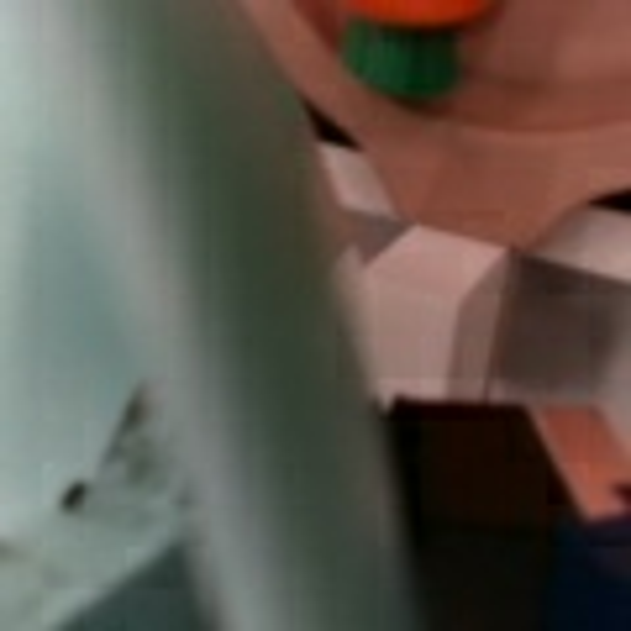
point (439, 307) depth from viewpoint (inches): 5.2
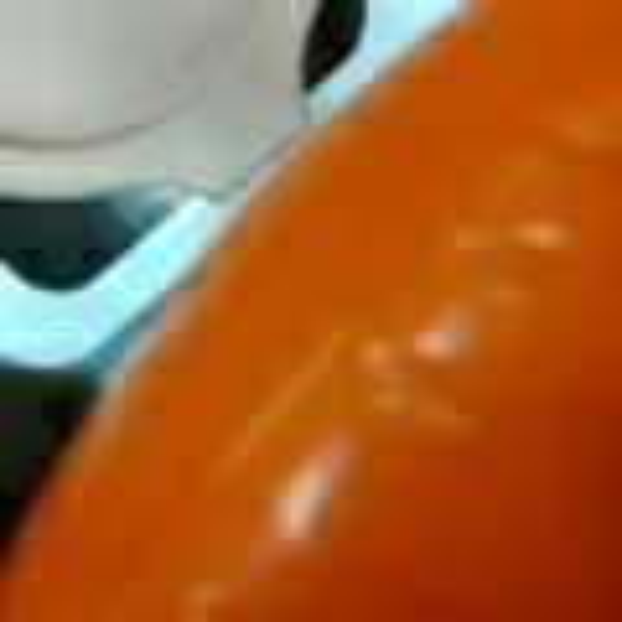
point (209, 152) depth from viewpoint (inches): 7.0
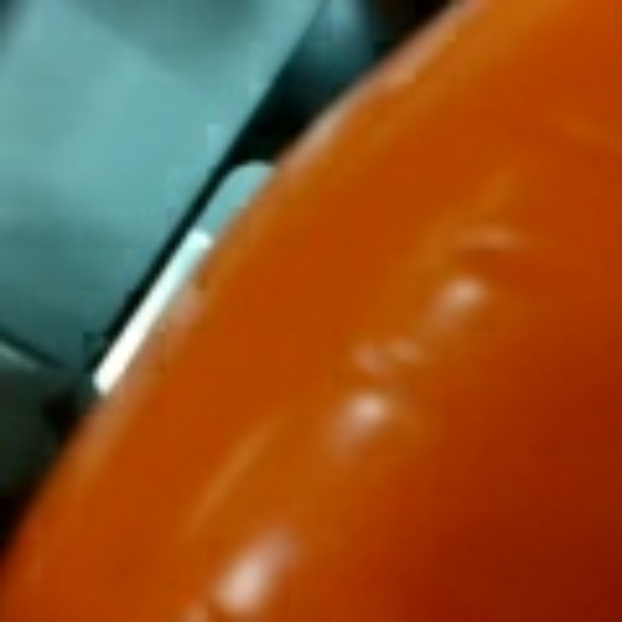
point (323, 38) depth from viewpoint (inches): 7.6
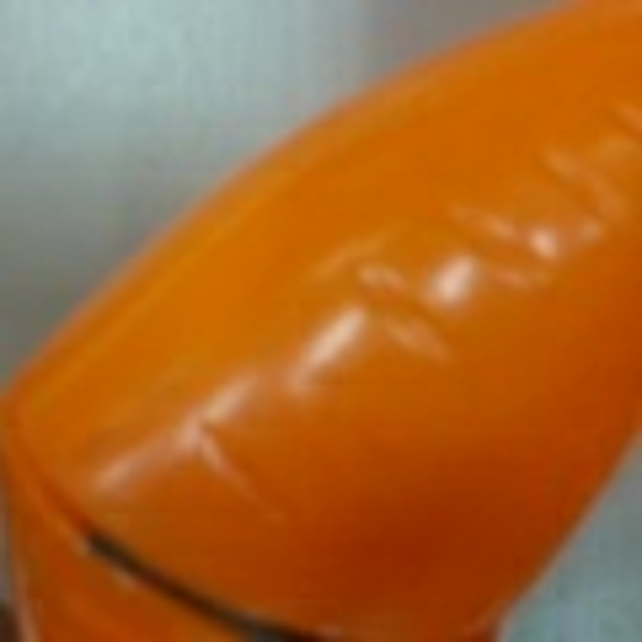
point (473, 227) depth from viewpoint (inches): 1.6
